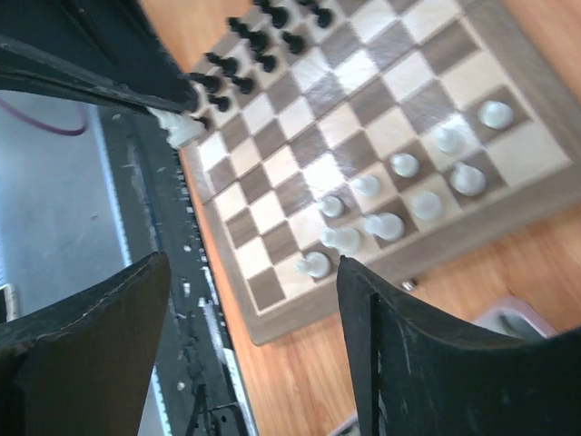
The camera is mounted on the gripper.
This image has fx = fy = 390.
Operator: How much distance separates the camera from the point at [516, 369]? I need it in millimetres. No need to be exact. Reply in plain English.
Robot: Its depth is about 47 mm.
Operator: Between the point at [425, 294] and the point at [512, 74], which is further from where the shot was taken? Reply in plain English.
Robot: I think the point at [425, 294].
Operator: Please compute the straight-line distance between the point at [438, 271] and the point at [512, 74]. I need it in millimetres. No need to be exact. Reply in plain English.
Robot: Best guess: 140 mm.
